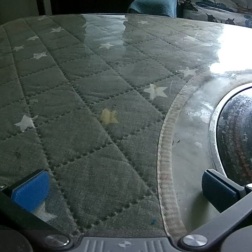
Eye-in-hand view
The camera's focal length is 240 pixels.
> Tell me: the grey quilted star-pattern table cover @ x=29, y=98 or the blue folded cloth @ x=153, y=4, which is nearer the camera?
grey quilted star-pattern table cover
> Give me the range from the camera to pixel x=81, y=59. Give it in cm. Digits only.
30.7
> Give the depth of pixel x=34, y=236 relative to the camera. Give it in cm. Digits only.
6.7
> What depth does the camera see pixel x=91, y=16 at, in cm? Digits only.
48.5
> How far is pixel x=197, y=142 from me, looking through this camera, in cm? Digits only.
19.0
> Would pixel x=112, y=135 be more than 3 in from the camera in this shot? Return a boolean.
True
